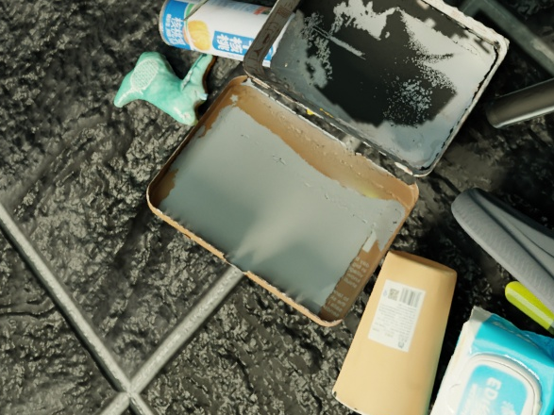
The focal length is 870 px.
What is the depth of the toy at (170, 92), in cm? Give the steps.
Opposite edges: (124, 77), (206, 99)
True span ≈ 8.2 cm
Span in the image = √((206 − 124)² + (99 − 77)²) = 85 px
Distance = focal length × true span ÷ span in the image = 870 × 8.2 ÷ 85 = 83.9 cm
